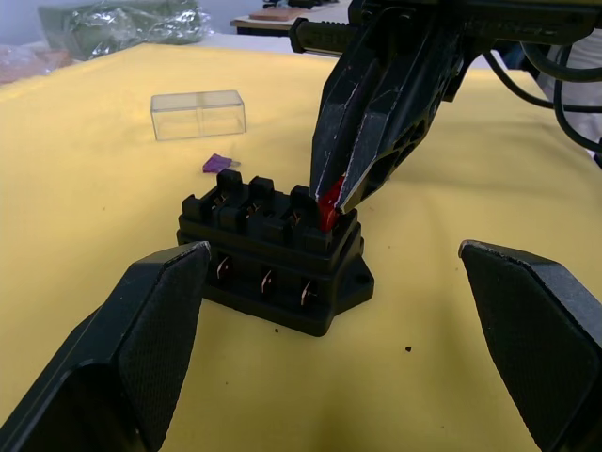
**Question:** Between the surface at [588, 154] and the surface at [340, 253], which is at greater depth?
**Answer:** The surface at [588, 154].

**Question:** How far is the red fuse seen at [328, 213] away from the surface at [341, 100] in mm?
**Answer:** Approx. 36 mm.

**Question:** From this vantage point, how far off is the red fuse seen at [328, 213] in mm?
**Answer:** Approx. 119 mm.

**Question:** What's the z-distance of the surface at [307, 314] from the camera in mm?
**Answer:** Approx. 124 mm.

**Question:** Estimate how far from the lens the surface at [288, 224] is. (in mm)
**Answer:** Approx. 123 mm.

